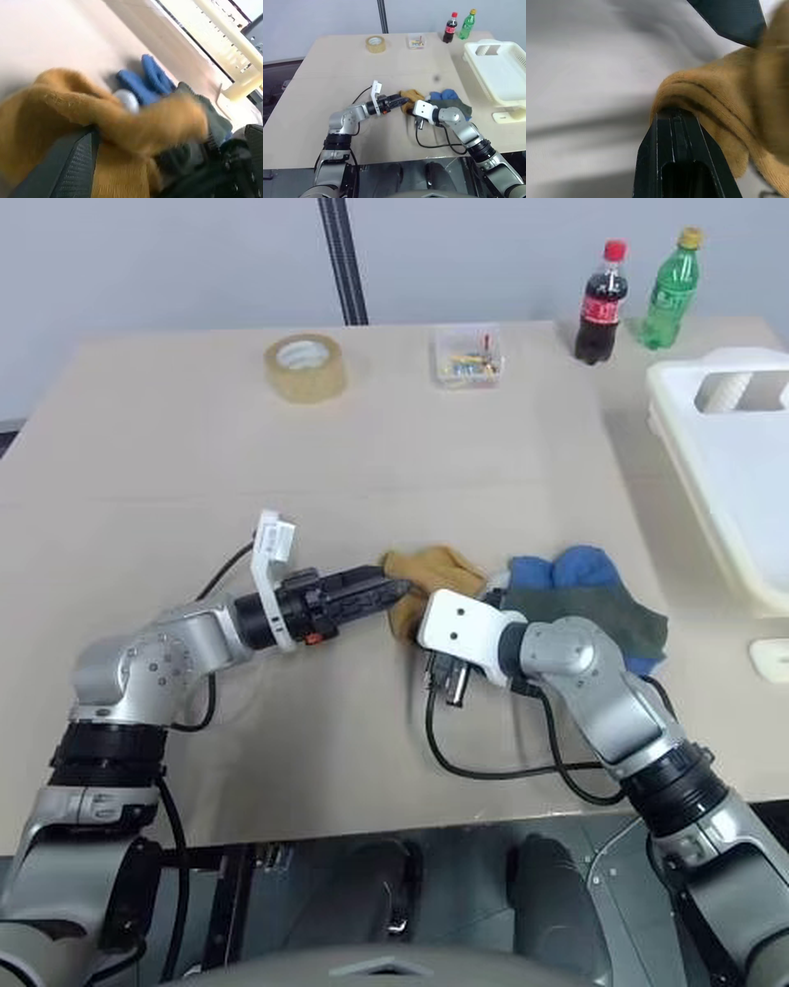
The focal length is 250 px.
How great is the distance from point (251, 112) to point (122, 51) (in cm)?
44.1

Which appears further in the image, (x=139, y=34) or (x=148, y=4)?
(x=148, y=4)

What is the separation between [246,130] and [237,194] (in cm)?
6.2

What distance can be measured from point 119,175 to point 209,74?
17.26 inches

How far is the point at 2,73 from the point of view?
158 mm

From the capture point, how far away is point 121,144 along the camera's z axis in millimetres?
103

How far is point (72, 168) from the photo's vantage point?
2.82 inches

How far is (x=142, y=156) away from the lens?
0.404 ft

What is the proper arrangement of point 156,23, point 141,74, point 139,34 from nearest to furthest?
1. point 141,74
2. point 139,34
3. point 156,23

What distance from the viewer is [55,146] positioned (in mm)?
78

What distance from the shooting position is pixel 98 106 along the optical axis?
0.100 metres

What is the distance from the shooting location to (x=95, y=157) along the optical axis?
0.094 m

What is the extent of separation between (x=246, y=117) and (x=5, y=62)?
45.5cm

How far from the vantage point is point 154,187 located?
141 millimetres

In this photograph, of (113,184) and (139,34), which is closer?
(113,184)

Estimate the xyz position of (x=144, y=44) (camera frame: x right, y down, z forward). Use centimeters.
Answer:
(2.0, -8.0, 37.6)

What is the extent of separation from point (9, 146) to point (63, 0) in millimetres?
228

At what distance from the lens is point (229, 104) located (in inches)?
17.91

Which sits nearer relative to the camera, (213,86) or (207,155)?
(207,155)

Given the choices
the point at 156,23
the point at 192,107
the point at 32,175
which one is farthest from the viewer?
the point at 156,23

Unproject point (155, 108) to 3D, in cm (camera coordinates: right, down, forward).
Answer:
(1.0, 0.4, 9.9)

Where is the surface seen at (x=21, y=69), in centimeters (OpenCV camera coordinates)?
(-7.2, -2.0, 17.2)

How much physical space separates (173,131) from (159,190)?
65 millimetres
